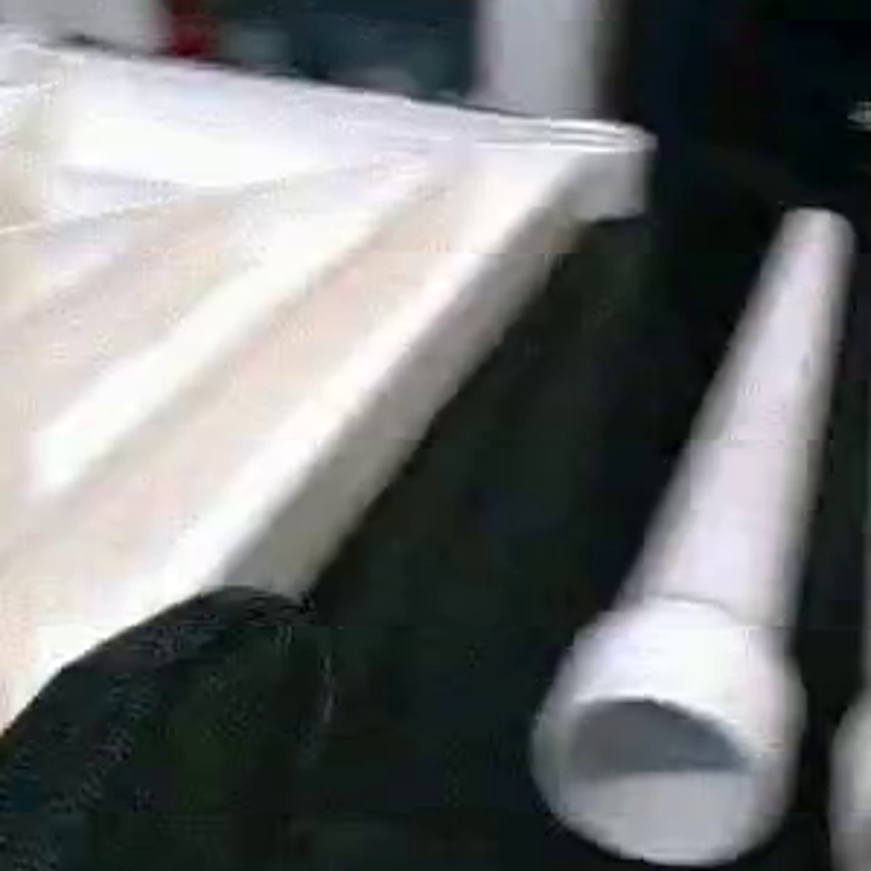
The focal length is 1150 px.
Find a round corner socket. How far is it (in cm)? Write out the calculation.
Location: (671, 720)
Edges: (648, 861), (687, 605)
Size in the image = sqrt((687 - 648)^2 + (861 - 605)^2) = 259 px
True size ≈ 5.8 cm
Distance from the camera = focal length * true size / size in the image = 1150 * 5.8 / 259 = 25.8 cm
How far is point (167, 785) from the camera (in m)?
0.076
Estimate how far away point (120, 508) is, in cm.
29.8
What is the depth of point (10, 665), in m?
0.232
